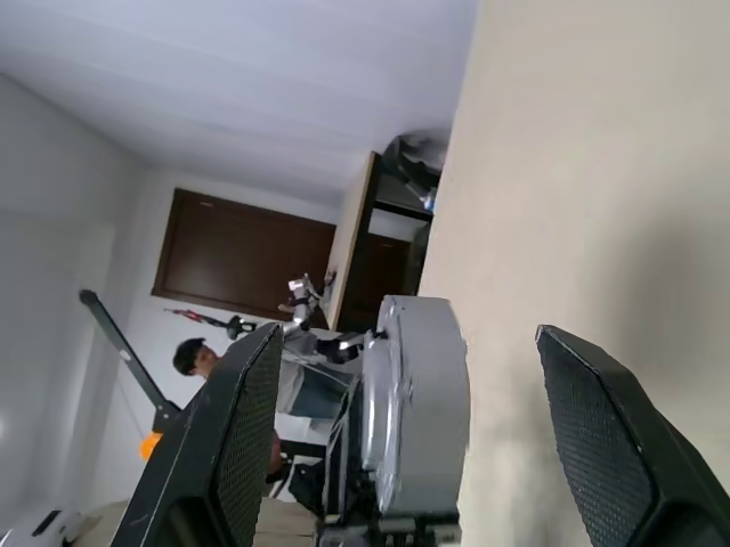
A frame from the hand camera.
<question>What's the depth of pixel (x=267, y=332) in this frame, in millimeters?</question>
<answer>100</answer>
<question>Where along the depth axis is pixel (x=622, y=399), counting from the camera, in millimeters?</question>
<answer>74</answer>
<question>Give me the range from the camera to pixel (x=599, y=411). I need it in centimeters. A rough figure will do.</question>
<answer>8</answer>
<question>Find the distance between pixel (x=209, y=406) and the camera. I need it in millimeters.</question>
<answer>74</answer>
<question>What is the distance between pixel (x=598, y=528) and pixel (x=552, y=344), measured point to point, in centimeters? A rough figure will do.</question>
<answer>4</answer>
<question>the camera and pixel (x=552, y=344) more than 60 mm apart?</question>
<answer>yes</answer>
